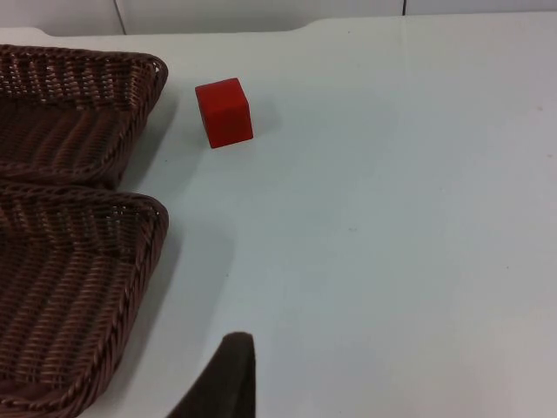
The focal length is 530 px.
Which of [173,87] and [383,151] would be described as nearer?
[383,151]

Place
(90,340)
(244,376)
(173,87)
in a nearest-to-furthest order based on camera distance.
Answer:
(244,376), (90,340), (173,87)

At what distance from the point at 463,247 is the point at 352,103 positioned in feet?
0.751

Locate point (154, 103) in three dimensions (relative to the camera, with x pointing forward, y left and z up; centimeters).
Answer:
(55.9, 12.9, 12.7)

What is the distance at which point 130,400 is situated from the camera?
0.405 metres

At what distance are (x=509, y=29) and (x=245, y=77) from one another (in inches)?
13.49

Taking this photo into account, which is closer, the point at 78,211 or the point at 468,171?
the point at 78,211

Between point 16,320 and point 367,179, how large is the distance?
1.127 feet

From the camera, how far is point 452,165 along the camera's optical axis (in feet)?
1.759

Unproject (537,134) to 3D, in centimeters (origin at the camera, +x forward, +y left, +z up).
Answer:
(55.5, -26.9, 9.3)

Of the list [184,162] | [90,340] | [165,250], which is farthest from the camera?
[184,162]

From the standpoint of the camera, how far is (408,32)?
698 millimetres

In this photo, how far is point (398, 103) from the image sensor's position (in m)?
0.608

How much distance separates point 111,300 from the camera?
1.480ft

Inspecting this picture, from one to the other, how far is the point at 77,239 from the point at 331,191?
24.3 centimetres

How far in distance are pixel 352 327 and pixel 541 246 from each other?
18.4 centimetres

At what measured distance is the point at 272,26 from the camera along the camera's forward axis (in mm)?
758

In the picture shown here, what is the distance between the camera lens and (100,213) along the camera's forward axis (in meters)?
0.462

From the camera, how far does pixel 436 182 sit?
0.524m

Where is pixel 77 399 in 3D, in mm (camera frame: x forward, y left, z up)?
(346, 129, -113)

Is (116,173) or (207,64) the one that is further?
(207,64)

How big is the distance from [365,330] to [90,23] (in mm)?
616

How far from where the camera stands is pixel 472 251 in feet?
1.533
